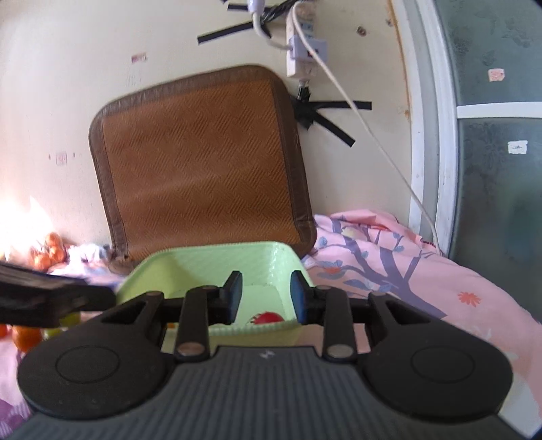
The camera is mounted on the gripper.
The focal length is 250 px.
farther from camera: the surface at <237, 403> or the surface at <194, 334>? The surface at <194, 334>.
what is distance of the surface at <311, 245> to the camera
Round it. Approximately 42 cm.
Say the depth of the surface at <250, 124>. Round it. Approximately 41 cm.
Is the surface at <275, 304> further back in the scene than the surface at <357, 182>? No.
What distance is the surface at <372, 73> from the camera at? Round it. Approximately 43 cm.
